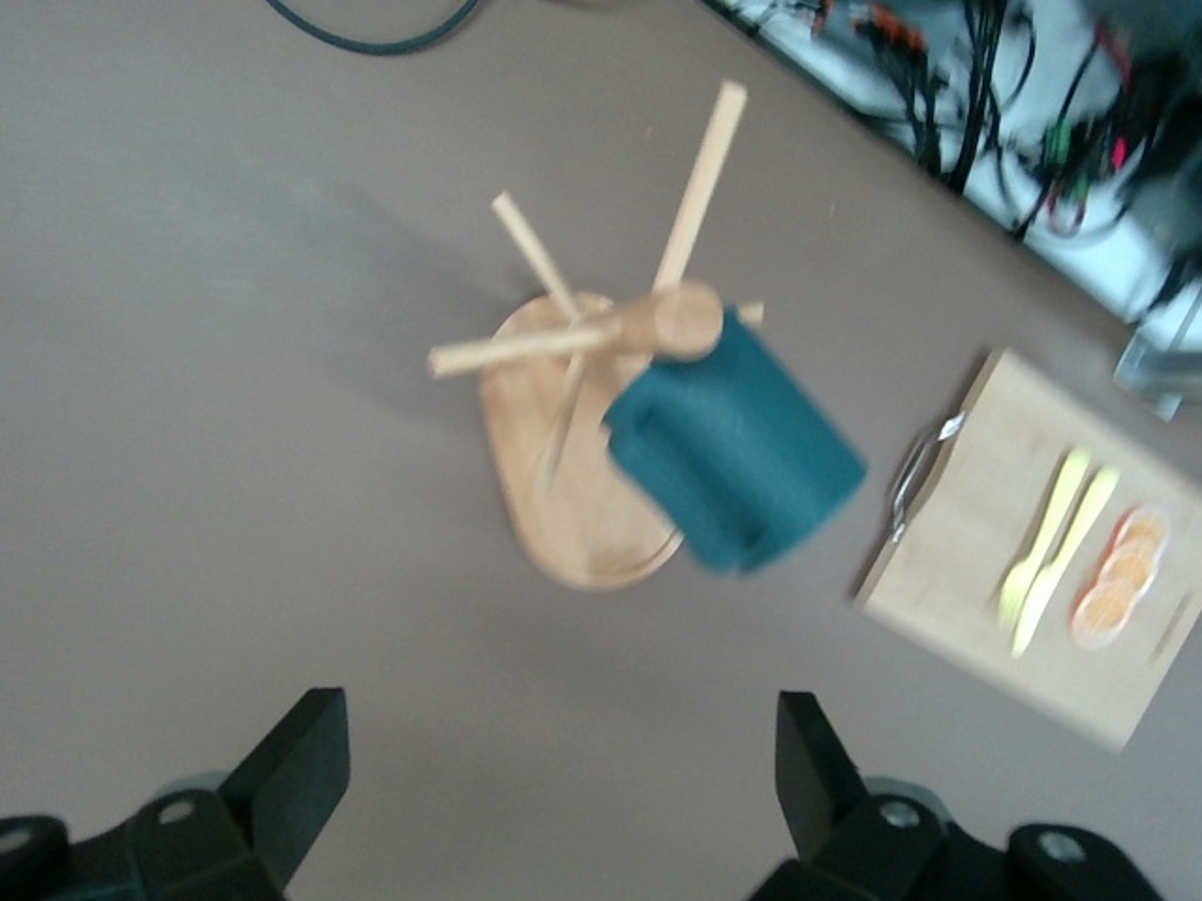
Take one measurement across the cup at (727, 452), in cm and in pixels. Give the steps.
Physical span ≈ 7.9 cm
Edge pixels: (661, 509), (801, 390)
Span in the image = √((801 - 661)² + (509 - 390)²) = 184 px
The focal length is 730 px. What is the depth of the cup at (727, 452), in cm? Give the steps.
Distance = focal length · physical span / span in the image = 730 · 7.9 / 184 = 31.3 cm
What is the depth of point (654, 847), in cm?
59.5
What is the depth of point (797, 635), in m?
0.602
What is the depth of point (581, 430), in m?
0.529
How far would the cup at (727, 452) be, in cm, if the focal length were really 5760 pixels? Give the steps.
Distance = focal length · physical span / span in the image = 5760 · 7.9 / 184 = 247.3 cm
